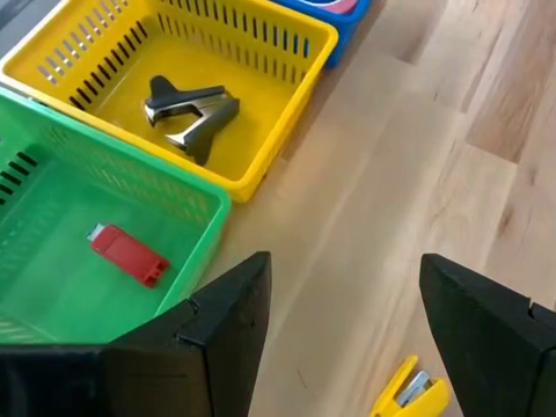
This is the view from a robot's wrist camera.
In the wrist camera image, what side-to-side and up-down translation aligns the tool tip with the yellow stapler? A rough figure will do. Right 42mm and down 98mm
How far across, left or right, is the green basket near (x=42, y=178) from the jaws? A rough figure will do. Left 181mm
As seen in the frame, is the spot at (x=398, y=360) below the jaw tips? Yes
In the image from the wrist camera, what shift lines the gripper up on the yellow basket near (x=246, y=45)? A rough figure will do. Left 56mm and up 74mm
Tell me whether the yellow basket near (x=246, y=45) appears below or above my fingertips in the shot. Above
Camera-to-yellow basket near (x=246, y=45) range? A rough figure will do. Approx. 250mm
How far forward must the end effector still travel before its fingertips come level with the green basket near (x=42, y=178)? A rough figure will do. Approx. 128mm
